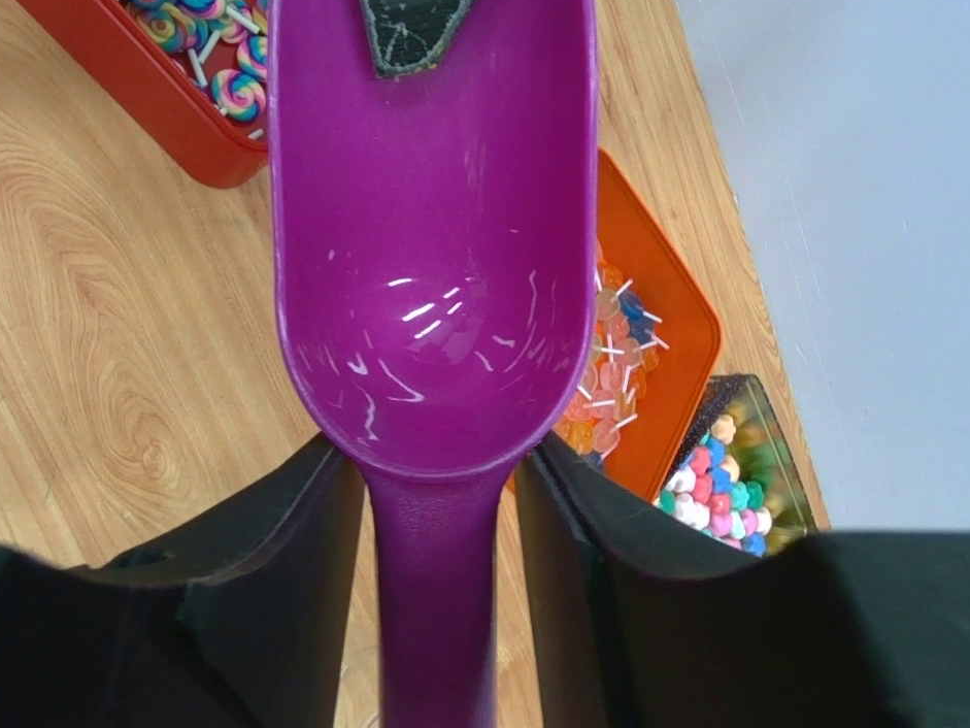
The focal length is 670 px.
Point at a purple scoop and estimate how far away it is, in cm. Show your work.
Location: (432, 296)
Edges: (283, 356), (587, 356)
Size in the image = 587 - 283 = 304 px
Actual size ≈ 5.5 cm
Depth = focal length · actual size / size in the image = 670 · 5.5 / 304 = 12.1 cm
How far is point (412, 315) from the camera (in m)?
0.13
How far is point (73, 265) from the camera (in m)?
0.29
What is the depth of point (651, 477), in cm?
42.8
